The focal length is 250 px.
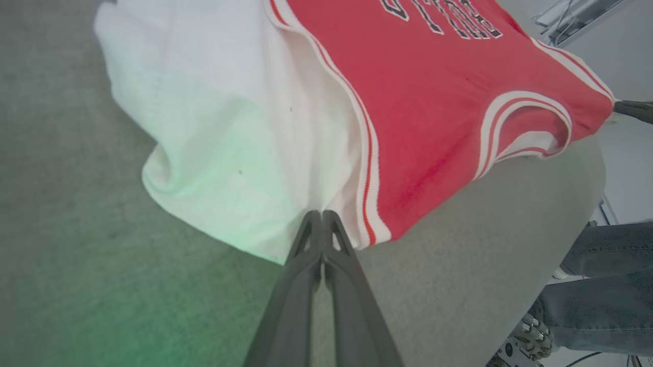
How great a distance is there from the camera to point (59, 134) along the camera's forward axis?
0.336ft

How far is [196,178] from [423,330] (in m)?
0.153

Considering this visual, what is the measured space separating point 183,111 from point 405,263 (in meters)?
0.149

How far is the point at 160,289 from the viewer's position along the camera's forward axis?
0.332 ft

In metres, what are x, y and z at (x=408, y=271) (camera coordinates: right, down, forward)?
(0.053, 0.059, 0.156)

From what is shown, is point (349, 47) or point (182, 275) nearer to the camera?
point (182, 275)

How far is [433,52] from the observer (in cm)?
22.0

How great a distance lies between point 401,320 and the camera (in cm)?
14.5

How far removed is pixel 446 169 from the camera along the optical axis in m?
0.173

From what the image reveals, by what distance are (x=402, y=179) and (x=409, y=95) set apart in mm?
71

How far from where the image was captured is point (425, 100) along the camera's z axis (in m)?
0.190

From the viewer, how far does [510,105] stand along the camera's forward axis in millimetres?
219

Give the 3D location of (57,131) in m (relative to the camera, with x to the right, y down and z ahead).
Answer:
(-0.114, -0.020, 0.102)

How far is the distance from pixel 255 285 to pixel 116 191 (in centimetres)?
7.2

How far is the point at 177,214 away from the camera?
110 mm

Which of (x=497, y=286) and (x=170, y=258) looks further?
(x=497, y=286)

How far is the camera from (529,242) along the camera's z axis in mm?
212

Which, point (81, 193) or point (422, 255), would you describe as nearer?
point (81, 193)

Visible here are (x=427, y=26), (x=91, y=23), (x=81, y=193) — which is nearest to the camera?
(x=81, y=193)

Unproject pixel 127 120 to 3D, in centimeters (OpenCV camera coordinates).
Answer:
(-9.0, -2.7, 11.4)

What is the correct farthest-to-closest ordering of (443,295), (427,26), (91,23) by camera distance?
(427,26) > (443,295) > (91,23)

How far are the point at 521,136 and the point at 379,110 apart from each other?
0.458 ft
